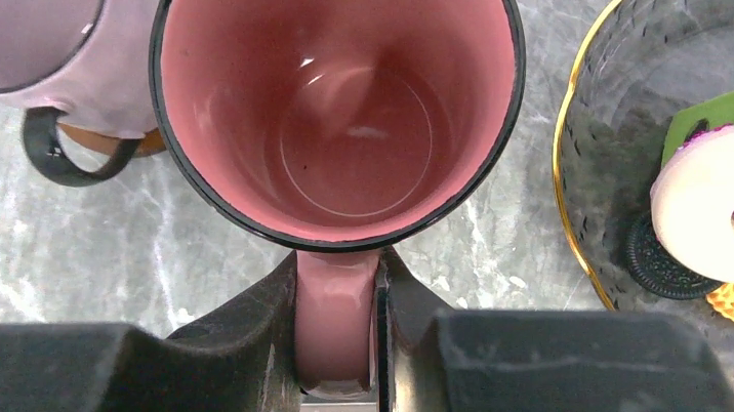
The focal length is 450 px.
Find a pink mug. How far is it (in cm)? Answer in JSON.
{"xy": [337, 67], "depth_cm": 16.2}
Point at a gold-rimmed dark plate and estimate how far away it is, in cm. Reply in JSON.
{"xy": [673, 51], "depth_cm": 24.2}
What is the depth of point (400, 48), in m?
0.15
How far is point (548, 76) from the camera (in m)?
0.25
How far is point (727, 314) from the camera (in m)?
0.22
